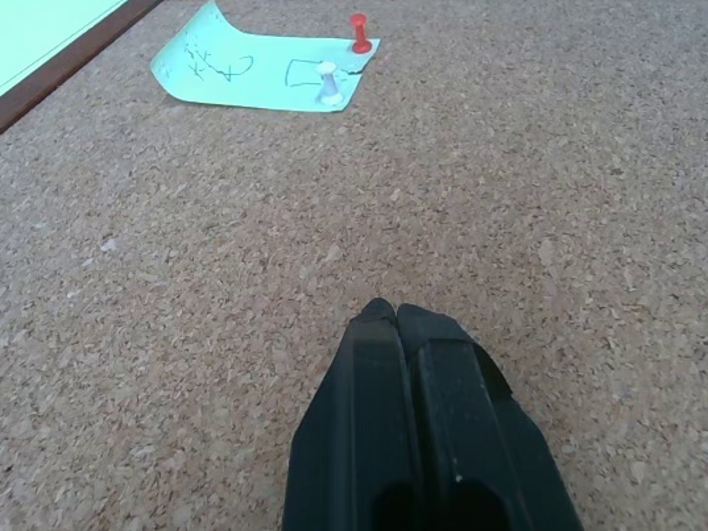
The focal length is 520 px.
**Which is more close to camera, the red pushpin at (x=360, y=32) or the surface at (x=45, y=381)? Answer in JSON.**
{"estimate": "surface at (x=45, y=381)"}

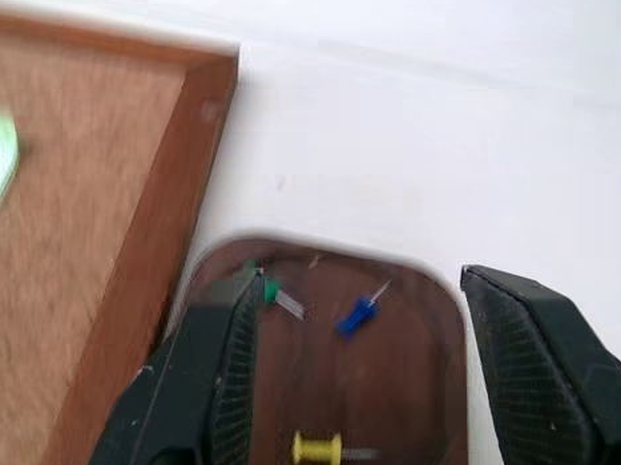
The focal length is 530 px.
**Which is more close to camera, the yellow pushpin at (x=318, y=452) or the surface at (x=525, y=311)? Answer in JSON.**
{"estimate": "surface at (x=525, y=311)"}

